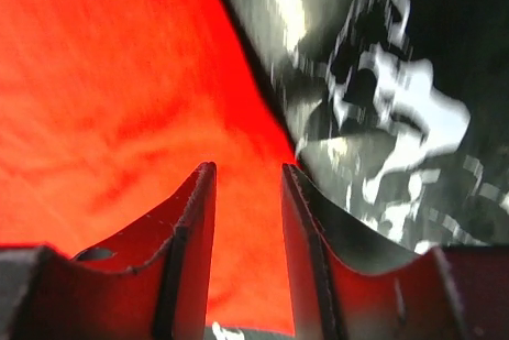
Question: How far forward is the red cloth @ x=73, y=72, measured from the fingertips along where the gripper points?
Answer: 5.7 centimetres.

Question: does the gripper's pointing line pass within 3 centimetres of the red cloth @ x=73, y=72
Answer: No.

